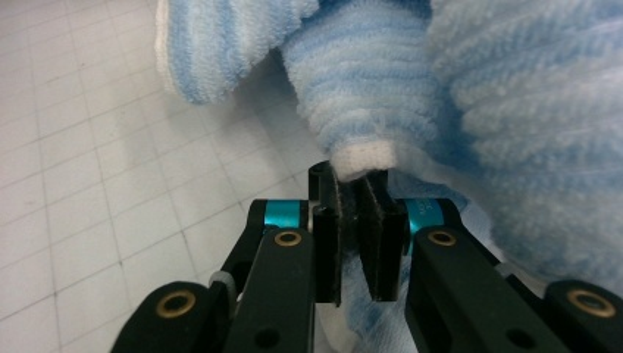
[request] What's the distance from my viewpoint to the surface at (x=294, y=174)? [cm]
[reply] 13.2 cm
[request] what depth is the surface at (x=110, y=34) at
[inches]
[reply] 7.4 in
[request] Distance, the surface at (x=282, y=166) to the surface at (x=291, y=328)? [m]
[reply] 0.091 m
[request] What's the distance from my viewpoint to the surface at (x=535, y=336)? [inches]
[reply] 1.8 in
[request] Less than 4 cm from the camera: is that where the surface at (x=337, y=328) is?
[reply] no
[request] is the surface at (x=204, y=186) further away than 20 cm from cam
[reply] no
